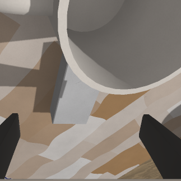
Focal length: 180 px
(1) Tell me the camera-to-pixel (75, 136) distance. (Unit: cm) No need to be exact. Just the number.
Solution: 23
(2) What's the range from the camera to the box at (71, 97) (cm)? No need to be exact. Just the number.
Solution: 16
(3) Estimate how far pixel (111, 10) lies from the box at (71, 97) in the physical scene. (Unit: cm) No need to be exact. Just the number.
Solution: 8
